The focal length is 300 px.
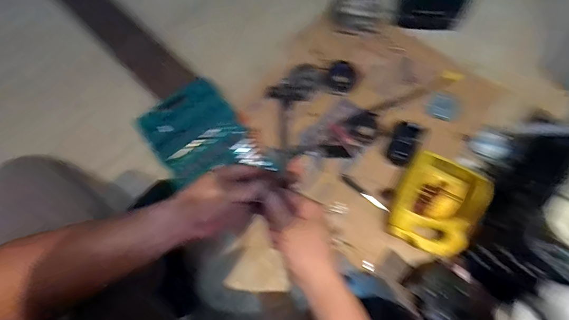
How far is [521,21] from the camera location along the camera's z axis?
39.85 inches

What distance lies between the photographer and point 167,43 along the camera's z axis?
1025 mm

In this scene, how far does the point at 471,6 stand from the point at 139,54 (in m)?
1.17

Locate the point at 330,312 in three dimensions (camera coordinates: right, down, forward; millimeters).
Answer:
(47, 158, 313)

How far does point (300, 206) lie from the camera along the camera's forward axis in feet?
1.15

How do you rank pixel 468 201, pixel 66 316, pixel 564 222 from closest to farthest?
pixel 66 316 → pixel 564 222 → pixel 468 201

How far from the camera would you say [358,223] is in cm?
78.5

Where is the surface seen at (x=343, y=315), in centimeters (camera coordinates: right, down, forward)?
(6.1, 16.0, 31.0)

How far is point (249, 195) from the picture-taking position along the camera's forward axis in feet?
1.24

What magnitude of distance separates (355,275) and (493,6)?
1.01m

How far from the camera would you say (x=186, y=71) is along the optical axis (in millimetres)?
1216

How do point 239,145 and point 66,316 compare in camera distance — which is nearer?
point 66,316

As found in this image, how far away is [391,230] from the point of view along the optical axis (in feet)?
2.47

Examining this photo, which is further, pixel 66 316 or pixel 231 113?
pixel 231 113

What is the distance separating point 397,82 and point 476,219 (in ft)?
2.02

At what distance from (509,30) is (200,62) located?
3.689 ft

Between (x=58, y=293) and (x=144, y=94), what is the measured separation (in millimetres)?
891

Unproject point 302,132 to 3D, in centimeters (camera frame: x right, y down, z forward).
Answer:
(5.5, -8.3, 90.2)

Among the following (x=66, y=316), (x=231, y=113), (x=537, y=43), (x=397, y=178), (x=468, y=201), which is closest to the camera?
(x=66, y=316)

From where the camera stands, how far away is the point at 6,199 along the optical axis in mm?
366

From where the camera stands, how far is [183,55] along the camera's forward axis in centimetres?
114.0

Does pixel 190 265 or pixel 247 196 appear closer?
pixel 247 196

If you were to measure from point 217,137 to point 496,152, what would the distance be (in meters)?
0.77
